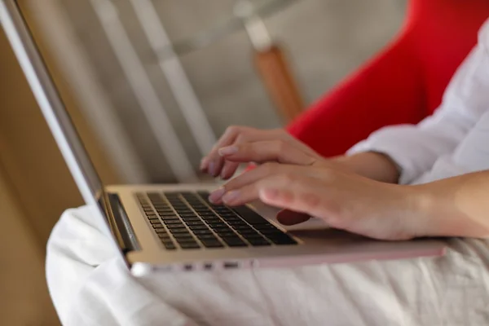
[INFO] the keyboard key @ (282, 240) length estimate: 20 millimetres
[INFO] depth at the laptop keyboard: 655 millimetres
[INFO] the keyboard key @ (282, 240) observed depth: 599 millimetres
